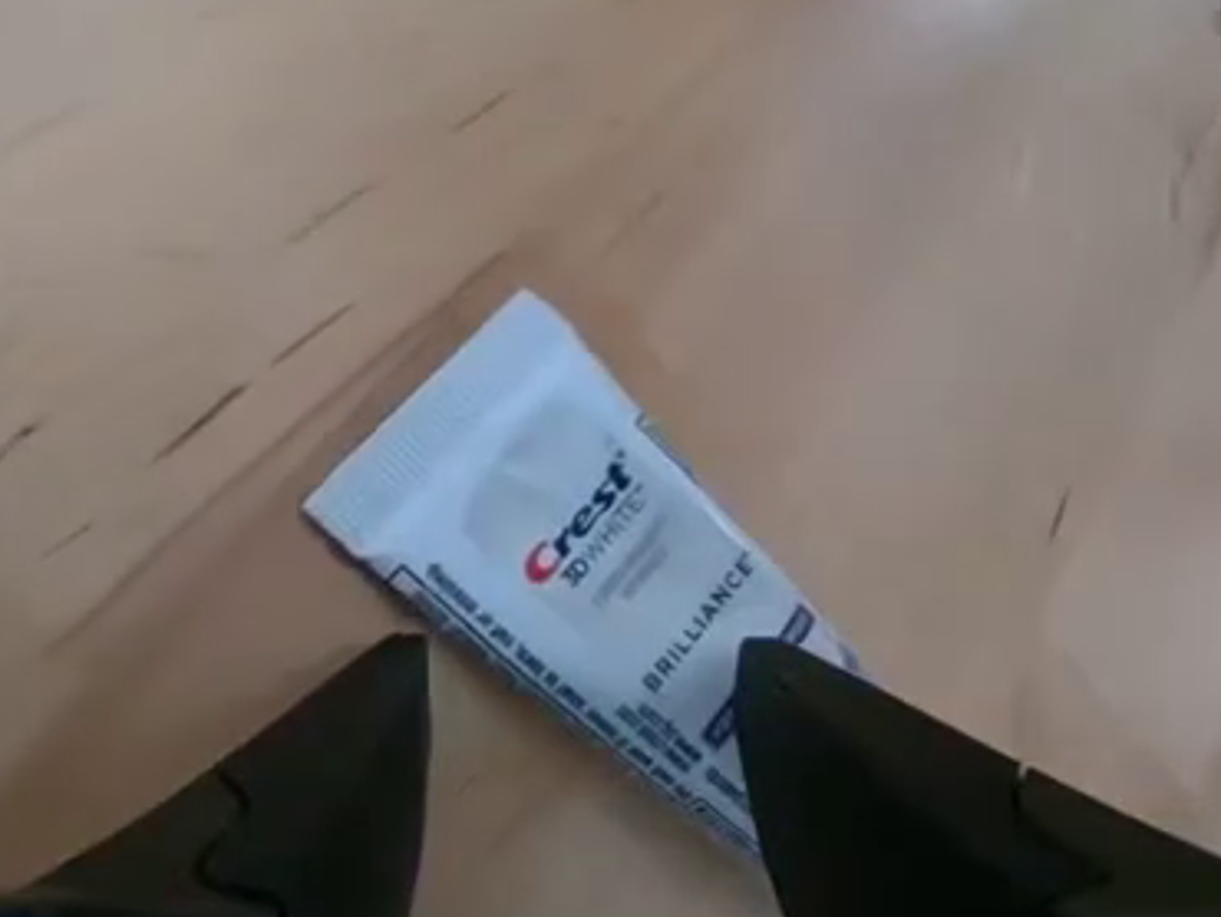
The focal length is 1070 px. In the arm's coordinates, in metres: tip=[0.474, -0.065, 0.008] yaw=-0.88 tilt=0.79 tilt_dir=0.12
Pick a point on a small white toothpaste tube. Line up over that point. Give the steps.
Small white toothpaste tube: at (562, 565)
Where the gripper would land: (589, 693)
Gap right in the image ≈ -0.004 m
Gap up in the image ≈ 0.012 m
Image right, in the arm's axes = (cos(yaw), sin(yaw)) = (cos(-0.88), sin(-0.88)) = (0.637, -0.771)
Image up, in the arm's axes = (-sin(yaw), cos(yaw)) = (0.771, 0.637)
Move = gap right × image right + gap up × image up = -0.004 × (0.637, -0.771) + 0.012 × (0.771, 0.637) = (0.007, 0.011) m
Goal = tip + move = (0.474, -0.065) + (0.007, 0.011) = (0.481, -0.054) m
Distance to move = √(0.007² + 0.011²) = 0.013 m
Lined up before the move (within 0.02 m)? 0.013 < 0.02, so yes
